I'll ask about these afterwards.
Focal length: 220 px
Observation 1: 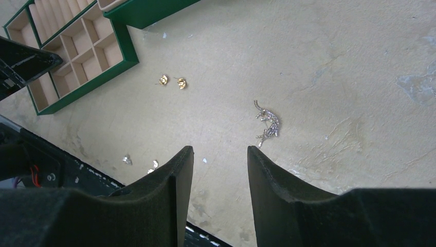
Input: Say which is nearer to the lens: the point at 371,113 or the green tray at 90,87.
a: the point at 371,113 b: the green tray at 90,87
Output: a
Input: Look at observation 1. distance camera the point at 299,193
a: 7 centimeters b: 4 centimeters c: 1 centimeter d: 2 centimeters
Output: a
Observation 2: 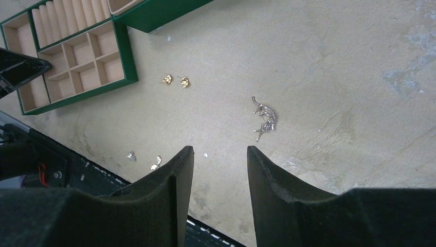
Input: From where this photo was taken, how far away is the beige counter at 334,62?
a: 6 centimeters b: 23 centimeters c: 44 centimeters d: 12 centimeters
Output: b
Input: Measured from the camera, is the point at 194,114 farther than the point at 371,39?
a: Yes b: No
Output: a
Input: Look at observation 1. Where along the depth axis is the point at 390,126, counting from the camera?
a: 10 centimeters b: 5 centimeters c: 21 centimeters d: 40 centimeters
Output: c
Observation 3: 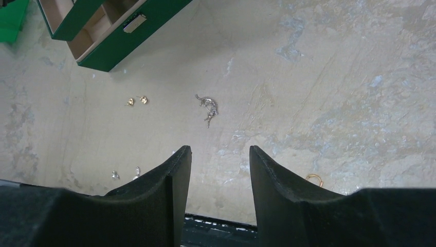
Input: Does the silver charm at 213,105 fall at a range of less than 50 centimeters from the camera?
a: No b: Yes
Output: b
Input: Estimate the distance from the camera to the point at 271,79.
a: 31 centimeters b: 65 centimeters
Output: a
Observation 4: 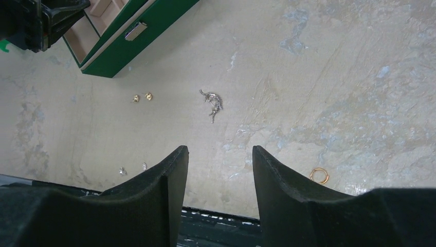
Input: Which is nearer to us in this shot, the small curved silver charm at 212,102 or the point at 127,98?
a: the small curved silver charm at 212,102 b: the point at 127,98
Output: a
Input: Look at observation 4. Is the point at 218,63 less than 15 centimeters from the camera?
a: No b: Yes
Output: a
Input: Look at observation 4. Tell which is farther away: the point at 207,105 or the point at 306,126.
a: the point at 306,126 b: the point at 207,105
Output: b
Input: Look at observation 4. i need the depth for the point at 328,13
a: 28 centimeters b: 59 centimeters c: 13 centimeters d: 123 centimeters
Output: a
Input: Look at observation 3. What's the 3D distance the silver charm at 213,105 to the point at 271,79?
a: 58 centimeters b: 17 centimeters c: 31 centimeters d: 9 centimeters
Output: d
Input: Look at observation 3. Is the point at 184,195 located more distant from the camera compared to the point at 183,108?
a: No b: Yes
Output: a
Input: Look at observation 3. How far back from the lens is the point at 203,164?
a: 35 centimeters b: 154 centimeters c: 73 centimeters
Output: a
